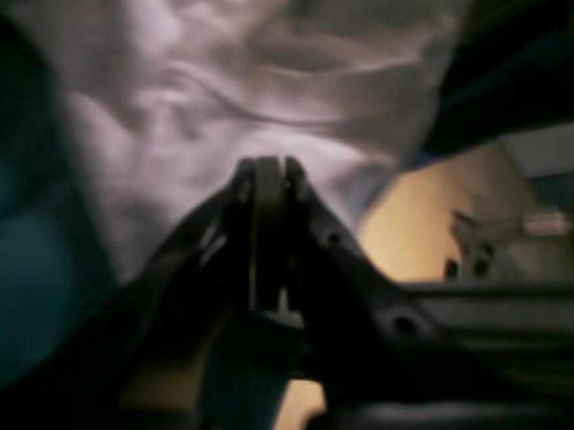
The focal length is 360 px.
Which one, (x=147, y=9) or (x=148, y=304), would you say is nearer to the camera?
(x=148, y=304)

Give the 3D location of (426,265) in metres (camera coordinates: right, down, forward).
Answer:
(0.656, 0.241, 1.740)

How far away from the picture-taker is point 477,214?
2.17 meters

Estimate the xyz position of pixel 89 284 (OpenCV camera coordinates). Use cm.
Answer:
(-8.8, 3.1, 15.6)

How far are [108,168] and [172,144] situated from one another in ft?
0.11

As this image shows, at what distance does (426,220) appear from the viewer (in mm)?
1811

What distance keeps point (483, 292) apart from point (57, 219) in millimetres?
265

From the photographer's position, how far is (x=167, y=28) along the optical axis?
0.19 metres

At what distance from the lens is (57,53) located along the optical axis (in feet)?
0.52

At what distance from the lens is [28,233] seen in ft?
0.47

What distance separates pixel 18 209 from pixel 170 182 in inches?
2.50

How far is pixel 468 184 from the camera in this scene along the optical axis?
216.0 cm

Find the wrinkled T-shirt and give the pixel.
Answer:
[235,72]

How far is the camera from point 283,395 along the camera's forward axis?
0.22 m

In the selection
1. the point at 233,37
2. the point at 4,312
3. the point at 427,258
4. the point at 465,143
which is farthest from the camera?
the point at 427,258

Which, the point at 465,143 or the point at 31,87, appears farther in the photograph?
the point at 465,143

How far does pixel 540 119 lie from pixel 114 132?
85.4 cm

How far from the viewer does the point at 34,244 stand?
0.474ft
